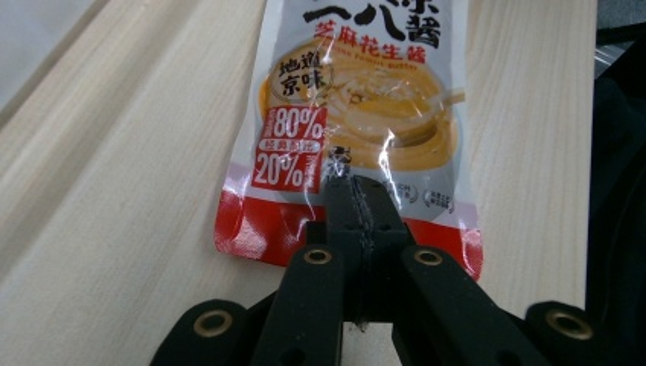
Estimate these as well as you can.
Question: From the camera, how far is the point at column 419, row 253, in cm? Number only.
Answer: 7.1

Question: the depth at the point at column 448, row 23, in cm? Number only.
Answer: 14.5

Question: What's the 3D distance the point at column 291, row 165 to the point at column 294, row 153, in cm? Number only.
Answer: 0.4

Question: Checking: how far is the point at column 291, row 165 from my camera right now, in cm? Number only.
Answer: 10.9

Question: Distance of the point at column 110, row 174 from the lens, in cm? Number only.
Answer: 11.2

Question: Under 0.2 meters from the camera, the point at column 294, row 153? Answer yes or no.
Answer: Yes.

